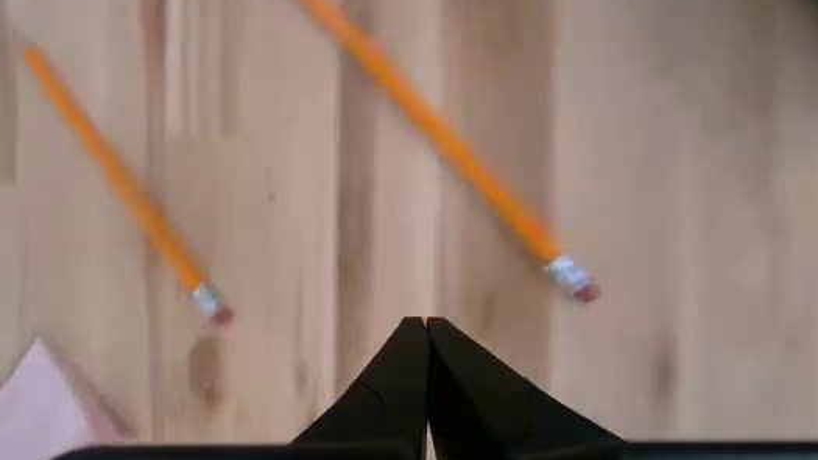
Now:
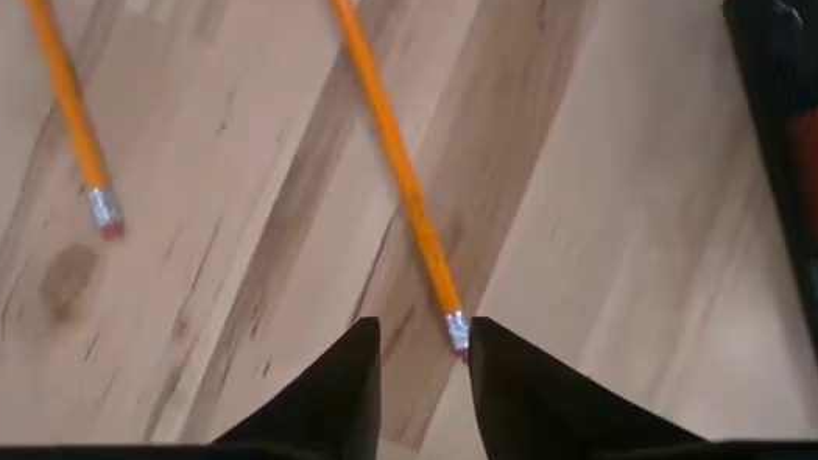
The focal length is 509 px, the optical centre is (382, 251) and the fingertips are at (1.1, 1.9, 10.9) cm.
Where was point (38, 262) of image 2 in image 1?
[180, 362]
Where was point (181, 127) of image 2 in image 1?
[241, 210]
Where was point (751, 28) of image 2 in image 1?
out of view
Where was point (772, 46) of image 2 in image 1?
out of view
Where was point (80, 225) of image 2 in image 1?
[197, 321]
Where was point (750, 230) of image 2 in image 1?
out of view
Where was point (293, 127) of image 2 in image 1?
[327, 169]
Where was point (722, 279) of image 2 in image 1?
[811, 137]
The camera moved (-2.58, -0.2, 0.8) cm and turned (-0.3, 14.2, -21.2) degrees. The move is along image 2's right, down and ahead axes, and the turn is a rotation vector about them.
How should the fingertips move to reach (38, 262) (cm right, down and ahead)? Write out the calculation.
In image 1: (180, 362)
Lens distortion: small
Corrected for the turn = (180, 362) rotated by (0.3, -14.2, 21.2) degrees = (-15, 258)
Disparity in x = -15 − 38 = -53 px
Pixels from centre = -15 − 382 = -397 px
Depth = (focal length × move right − pixels from centre × move ahead) ÷ disparity = (509 × (-2.58) − (-397) × 0.8) ÷ (-53) = (-1313.22 − (-317.6)) ÷ (-53) = -995.62 ÷ (-53) = 18.8 cm
Right of the camera ≈ -12.9 cm
Down from the camera ≈ 0.4 cm
Offset = (right, down, depth) − fingertips = (-12.9, 0.4, 18.8) − (1.1, 1.9, 10.9) = (-14.0, -1.5, 7.9) cm
If I closed now, would that point be between the fingertips? no
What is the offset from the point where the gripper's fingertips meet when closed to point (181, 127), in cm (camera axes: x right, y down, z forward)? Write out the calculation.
In image 1: (241, 210)
Lens distortion: small
Corrected for the turn = (241, 210) rotated by (0.3, -14.2, 21.2) degrees = (124, 125)
Disparity in x = 124 − 181 = -57 px
Pixels from centre = 124 − 382 = -258 px
Depth = (focal length × move right − pixels from centre × move ahead) ÷ disparity = (509 × (-2.58) − (-258) × 0.8) ÷ (-57) = (-1313.22 − (-206.4)) ÷ (-57) = -1106.82 ÷ (-57) = 19.4 cm
Right of the camera = (x − centre x) × depth ÷ focal length = (181 − 382) × 19.4 ÷ 509 = -7.7 cm
Down from the camera = (y − centre y) × depth ÷ focal length = (127 − 251) × 19.4 ÷ 509 = -4.7 cm
Offset = (right, down, depth) − fingertips = (-7.7, -4.7, 19.4) − (1.1, 1.9, 10.9) = (-8.8, -6.6, 8.5) cm
If I closed now, would that point be between the fingertips? no
